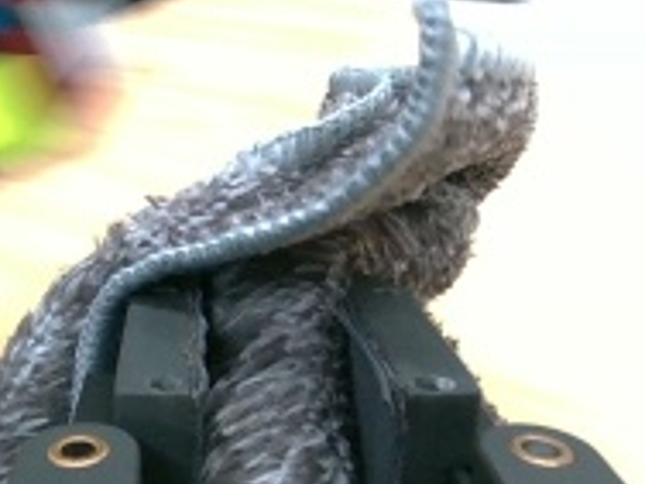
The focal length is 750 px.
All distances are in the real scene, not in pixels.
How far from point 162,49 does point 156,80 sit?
0.187 feet

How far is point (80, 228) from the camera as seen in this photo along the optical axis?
358 mm

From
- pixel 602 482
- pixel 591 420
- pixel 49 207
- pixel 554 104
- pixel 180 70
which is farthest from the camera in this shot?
pixel 180 70

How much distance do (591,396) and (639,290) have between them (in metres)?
0.062

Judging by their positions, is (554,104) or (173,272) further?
(554,104)

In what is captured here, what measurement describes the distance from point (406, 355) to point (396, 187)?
0.075 feet

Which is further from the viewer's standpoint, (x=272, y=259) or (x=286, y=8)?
(x=286, y=8)

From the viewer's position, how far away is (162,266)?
0.089 metres

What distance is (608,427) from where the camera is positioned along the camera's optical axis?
0.246m

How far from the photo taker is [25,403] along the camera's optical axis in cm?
9.1

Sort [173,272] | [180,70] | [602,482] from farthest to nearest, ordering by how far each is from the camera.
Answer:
[180,70]
[173,272]
[602,482]

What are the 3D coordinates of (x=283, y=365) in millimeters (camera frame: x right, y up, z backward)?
(-5, -14, -86)

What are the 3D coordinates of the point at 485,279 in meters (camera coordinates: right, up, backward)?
(0.063, -0.015, -0.309)

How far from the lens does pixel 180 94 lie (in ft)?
1.569

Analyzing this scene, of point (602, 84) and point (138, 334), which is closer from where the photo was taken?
point (138, 334)

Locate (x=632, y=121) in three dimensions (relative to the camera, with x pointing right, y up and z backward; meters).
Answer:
(0.152, 0.059, -0.406)

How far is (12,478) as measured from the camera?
0.060 meters

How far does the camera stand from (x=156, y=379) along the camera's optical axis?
0.073m

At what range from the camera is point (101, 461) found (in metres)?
0.064

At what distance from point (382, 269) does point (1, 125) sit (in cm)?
5.6

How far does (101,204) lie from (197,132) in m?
0.084

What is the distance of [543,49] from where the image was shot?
49.0 cm
